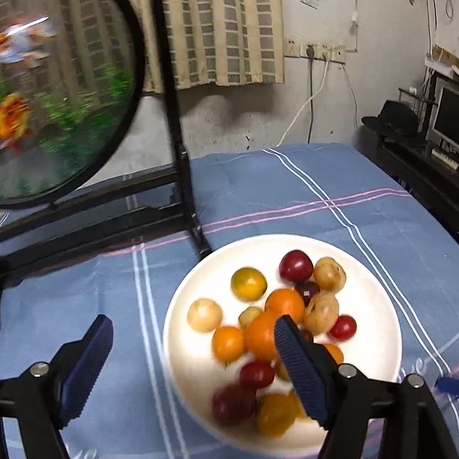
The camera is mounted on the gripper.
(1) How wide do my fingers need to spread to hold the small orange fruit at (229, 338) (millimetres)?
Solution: 31 mm
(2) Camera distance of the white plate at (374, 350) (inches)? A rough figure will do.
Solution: 8 in
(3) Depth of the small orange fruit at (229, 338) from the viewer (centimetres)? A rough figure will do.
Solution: 23 cm
